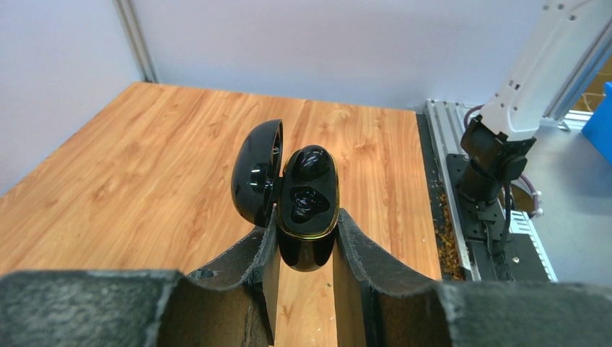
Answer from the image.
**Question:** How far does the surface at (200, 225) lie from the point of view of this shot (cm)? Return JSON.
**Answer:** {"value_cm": 48.3}

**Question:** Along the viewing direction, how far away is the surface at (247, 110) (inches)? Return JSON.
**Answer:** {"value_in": 28.0}

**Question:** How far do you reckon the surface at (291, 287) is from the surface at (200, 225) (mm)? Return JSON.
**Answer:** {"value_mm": 175}

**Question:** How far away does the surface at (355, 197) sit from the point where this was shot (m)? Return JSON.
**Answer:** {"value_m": 0.536}

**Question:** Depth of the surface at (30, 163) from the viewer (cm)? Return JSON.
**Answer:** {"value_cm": 55.0}

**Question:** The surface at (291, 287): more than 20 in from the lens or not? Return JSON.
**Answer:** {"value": false}

